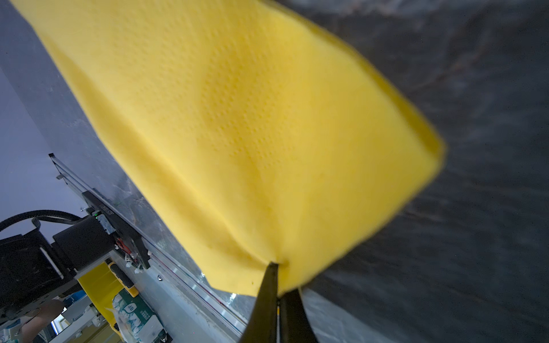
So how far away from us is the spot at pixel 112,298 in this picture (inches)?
21.8
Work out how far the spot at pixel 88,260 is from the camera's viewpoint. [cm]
27.4
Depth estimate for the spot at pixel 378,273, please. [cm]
6.8
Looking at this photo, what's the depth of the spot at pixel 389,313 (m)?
0.073
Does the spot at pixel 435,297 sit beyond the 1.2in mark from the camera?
Yes
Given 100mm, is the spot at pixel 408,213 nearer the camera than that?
Yes
